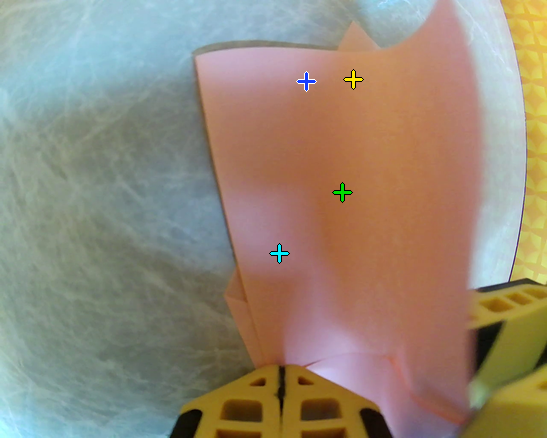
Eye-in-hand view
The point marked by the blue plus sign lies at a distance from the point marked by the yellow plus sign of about seventeen millimetres.
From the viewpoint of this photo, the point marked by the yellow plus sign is seventy-five millimetres away.
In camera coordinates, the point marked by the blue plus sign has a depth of sixty-nine millimetres.
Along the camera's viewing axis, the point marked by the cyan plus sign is seventy-seven millimetres out.
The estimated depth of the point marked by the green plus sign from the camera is eighty millimetres.
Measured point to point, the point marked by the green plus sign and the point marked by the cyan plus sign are twenty-five millimetres apart.
